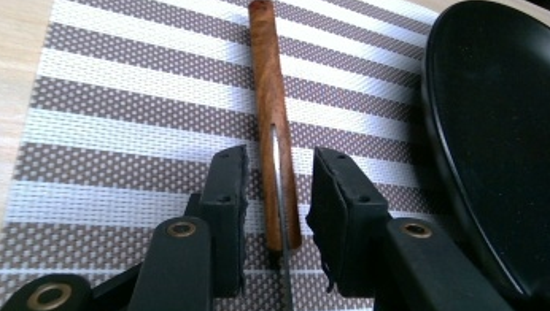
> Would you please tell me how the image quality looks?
Fairly clear but slightly soft
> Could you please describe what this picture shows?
A black two-fingered gripper is positioned around a slim utensil with a brown wooden handle, which lies on a striped mat beside a round black dish.
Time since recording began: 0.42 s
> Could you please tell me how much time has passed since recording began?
0.42 s
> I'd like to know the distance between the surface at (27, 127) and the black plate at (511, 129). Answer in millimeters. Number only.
219
